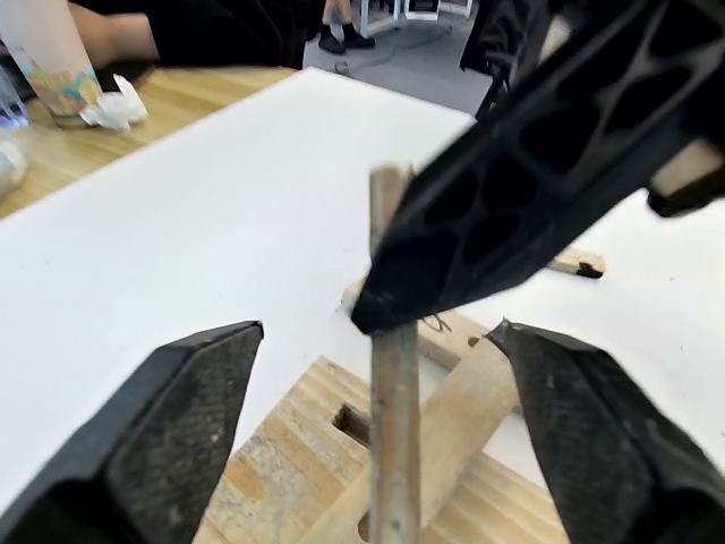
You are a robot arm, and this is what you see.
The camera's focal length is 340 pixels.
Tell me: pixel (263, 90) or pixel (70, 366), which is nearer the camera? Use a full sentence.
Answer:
Comparing how far pixel (263, 90) and pixel (70, 366) are from the camera, the nearer is pixel (70, 366).
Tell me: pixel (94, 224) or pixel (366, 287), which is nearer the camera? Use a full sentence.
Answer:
Comparing how far pixel (94, 224) and pixel (366, 287) are from the camera, the nearer is pixel (366, 287).
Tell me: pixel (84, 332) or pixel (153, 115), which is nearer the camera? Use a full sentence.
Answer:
Comparing how far pixel (84, 332) and pixel (153, 115) are from the camera, the nearer is pixel (84, 332).
